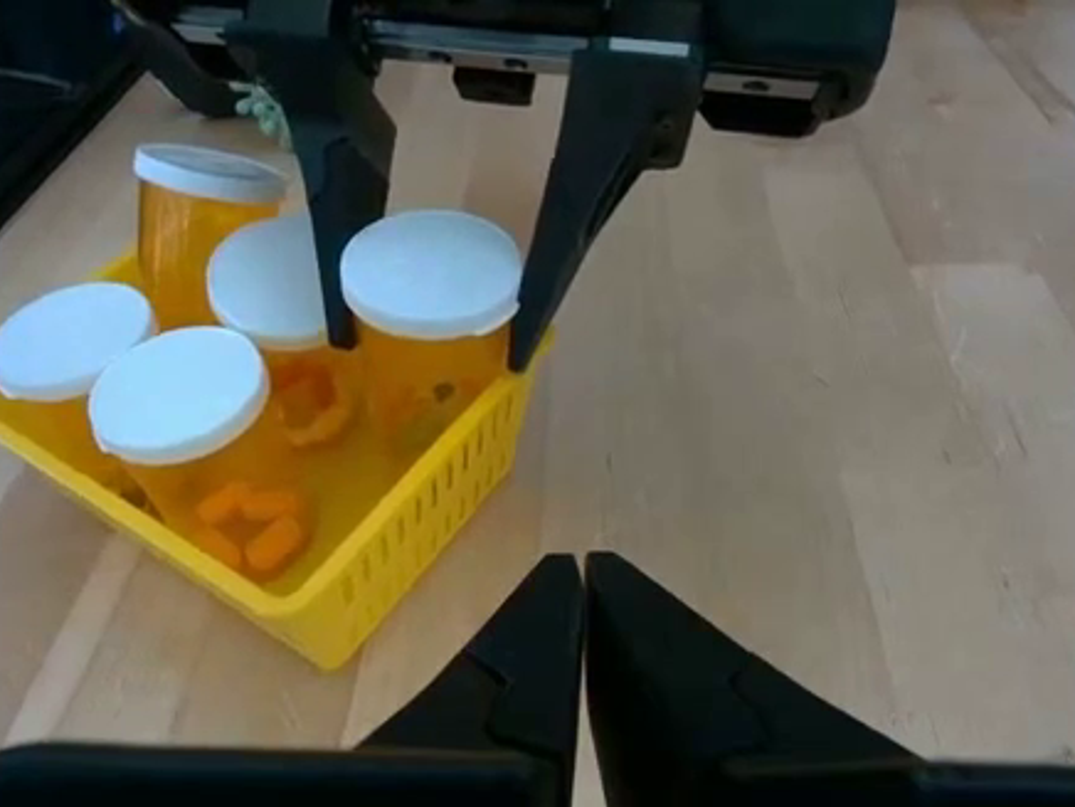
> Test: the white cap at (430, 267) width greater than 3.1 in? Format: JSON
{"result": false}
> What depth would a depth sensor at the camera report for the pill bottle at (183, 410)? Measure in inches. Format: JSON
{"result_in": 7.7}
